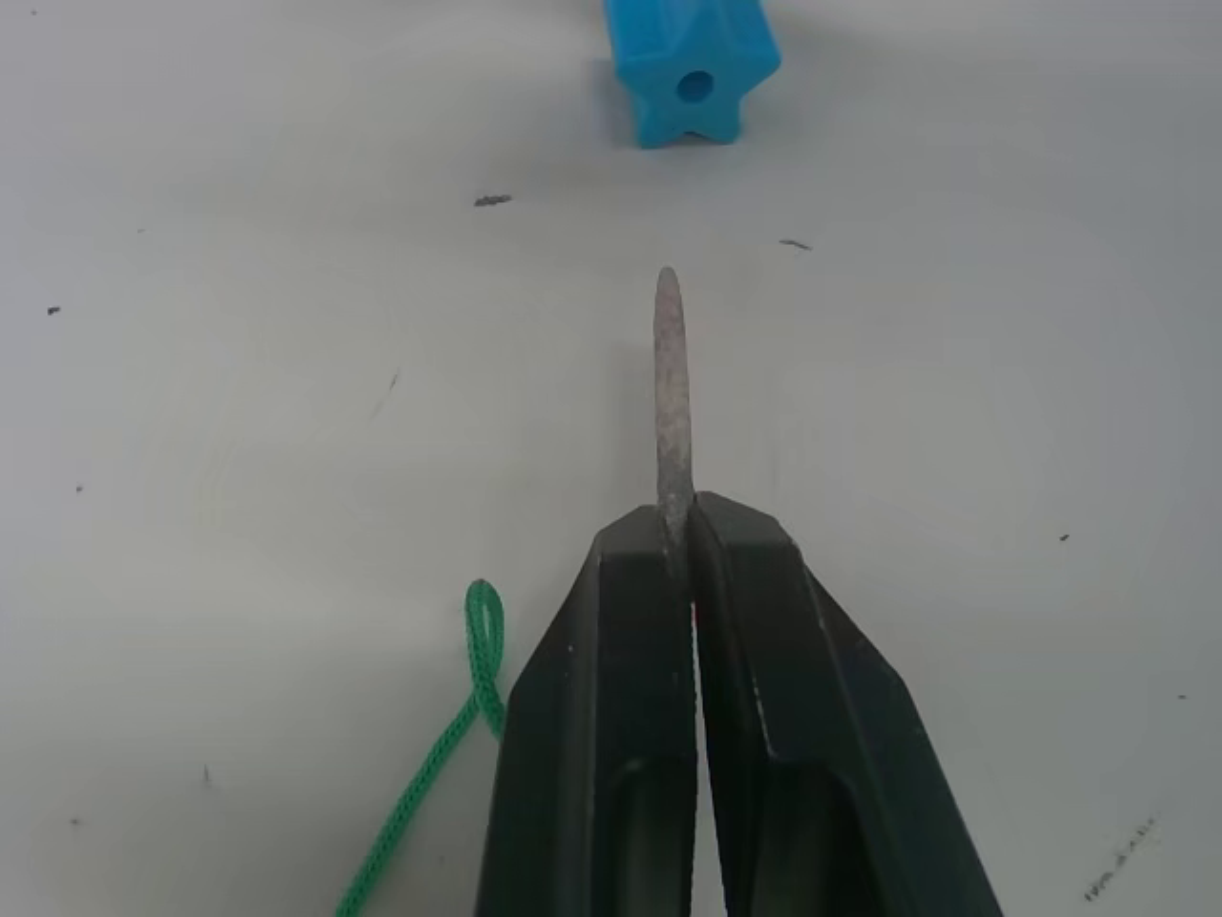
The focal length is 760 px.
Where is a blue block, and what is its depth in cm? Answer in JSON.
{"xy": [690, 56], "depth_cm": 14.0}
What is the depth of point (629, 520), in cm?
9.0
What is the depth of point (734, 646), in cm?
6.6
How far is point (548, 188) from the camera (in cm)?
15.6
